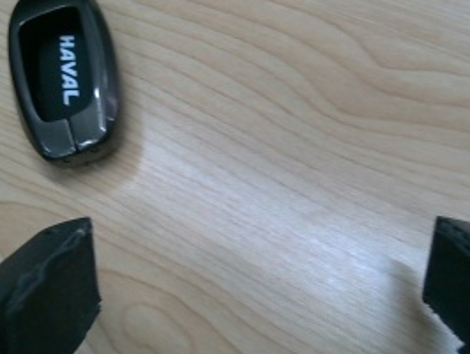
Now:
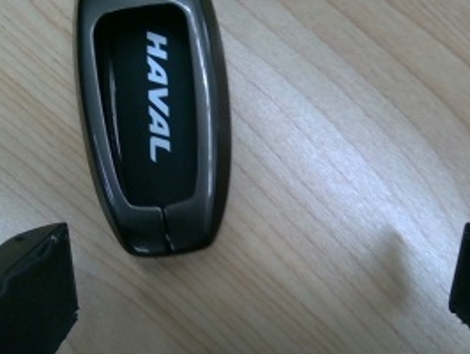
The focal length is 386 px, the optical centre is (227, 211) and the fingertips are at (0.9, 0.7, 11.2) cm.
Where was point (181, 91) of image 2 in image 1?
[83, 60]
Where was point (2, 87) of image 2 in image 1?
out of view
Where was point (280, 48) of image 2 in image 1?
[159, 31]
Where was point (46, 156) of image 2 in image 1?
out of view
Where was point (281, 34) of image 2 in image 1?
[158, 24]
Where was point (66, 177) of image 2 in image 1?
[9, 144]
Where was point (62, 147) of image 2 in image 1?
[6, 126]
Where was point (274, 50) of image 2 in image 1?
[155, 33]
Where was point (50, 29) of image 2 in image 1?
out of view
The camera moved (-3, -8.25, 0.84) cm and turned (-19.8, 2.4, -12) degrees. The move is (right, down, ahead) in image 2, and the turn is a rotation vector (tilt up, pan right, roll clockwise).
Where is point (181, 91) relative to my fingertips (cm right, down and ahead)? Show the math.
In image 1: (83, 60)
Lens distortion: small
Without the rotation = (83, 60) rotated by (19.8, -2.4, 12) degrees = (85, -171)
Shift in y = -171 - 91 = -262 px
Pixels from centre = -171 - 211 = -382 px
Depth = (focal length · move down - pixels from centre · move ahead) / shift = (386 · (-8.25) - (-382) · 0.84) / (-262) = (-3184.5 - (-320.88)) / (-262) = -2863.62 / (-262) = 10.9 cm
Right of the camera = (x - centre x) · depth / focal length = (181 - 227) · 10.9 / 386 = -1.3 cm
Down from the camera = (y - centre y) · depth / focal length = (91 - 211) · 10.9 / 386 = -3.4 cm
From the fingertips = (right, down, depth) - fingertips = (-1.3, -3.4, 10.9) - (0.9, 0.7, 11.2) = (-2.2, -4.1, -0.3) cm
Between the fingers? no
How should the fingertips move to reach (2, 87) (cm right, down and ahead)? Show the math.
In image 1: out of view, so can't triangulate
Depth ≈ 12.2 cm
Right of the camera = (x - centre x) · depth / focal length = (2 - 227) · 12.2 / 386 = -7.1 cm
Down from the camera = (y - centre y) · depth / focal length = (87 - 211) · 12.2 / 386 = -3.9 cm
From the fingertips = (right, down, depth) - fingertips = (-7.1, -3.9, 12.2) - (0.9, 0.7, 11.2) = (-8.0, -4.6, 1.0) cm
Between the fingers? no
